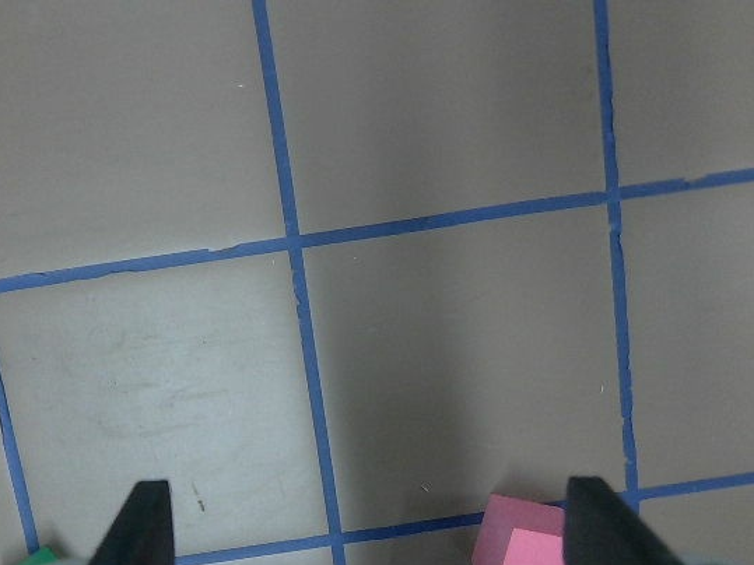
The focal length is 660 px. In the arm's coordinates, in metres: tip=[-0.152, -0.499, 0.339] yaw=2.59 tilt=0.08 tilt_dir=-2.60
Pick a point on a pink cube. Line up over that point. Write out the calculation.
Pink cube: pixel (519, 562)
Where the gripper would land: (330, 324)
Error right in the image ≈ 0.131 m
Error up in the image ≈ -0.167 m
Image right, in the arm's axes = (cos(yaw), sin(yaw)) = (cos(2.59), sin(2.59)) = (-0.852, 0.524)
Image up, in the arm's axes = (-sin(yaw), cos(yaw)) = (-0.524, -0.852)
Move = error right × image right + error up × image up = 0.131 × (-0.852, 0.524) + (-0.167) × (-0.524, -0.852) = (-0.024, 0.211) m
Goal = tip + move = (-0.152, -0.499) + (-0.024, 0.211) = (-0.176, -0.288) m
Length of the move = √((-0.024)² + 0.211²) = 0.212 m
Lined up before moving (within 0.02 m)? 0.212 ≥ 0.02, so no
